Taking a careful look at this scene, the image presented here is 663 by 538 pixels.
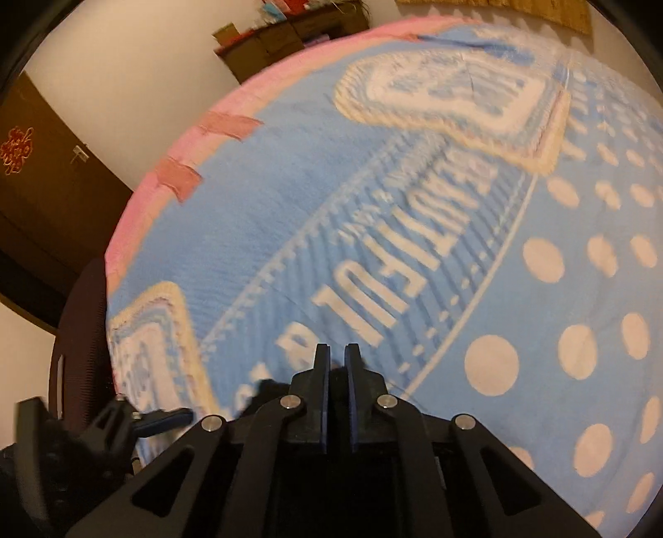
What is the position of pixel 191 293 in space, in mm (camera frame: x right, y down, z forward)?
(-130, 8, 207)

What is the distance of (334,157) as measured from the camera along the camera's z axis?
21.4 cm

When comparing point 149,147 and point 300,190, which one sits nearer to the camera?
point 300,190

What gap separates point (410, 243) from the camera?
0.495 feet

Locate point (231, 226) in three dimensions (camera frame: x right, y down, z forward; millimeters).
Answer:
(-97, -55, 223)

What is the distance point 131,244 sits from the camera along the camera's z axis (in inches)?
12.61

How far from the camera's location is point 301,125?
26.4cm

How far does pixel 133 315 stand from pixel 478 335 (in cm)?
36.5

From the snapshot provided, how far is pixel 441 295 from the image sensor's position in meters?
0.13

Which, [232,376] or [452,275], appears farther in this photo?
[232,376]

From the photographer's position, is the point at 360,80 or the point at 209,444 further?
the point at 360,80

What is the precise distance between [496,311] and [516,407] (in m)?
0.05

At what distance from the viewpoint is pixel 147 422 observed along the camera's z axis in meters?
0.13

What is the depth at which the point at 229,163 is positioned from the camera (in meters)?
0.28

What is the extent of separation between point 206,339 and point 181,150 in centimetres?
38.2

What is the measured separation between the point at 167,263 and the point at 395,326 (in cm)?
25.5

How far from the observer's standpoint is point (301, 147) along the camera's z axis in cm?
24.2
